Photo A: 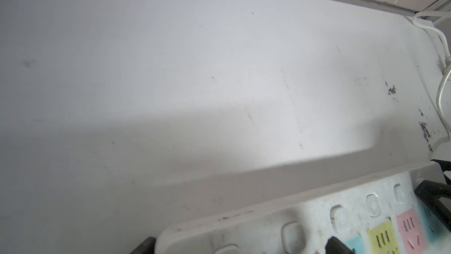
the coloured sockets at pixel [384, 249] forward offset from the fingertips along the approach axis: 2 cm
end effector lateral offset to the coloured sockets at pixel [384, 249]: right: 11 cm
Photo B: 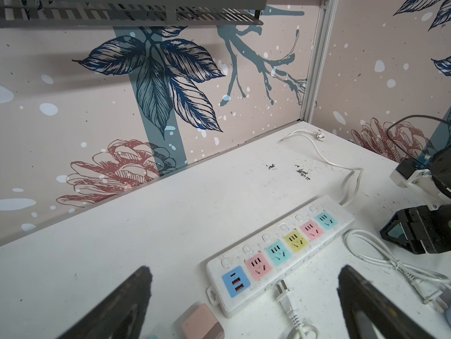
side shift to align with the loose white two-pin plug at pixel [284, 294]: right: 6 cm
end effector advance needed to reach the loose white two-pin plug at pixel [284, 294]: 11 cm
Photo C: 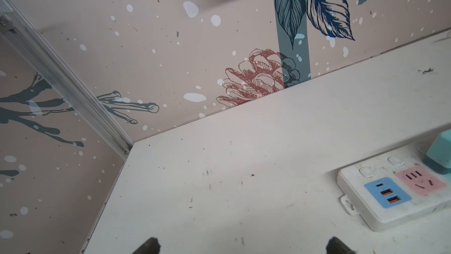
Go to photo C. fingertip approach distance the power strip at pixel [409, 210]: 8 cm
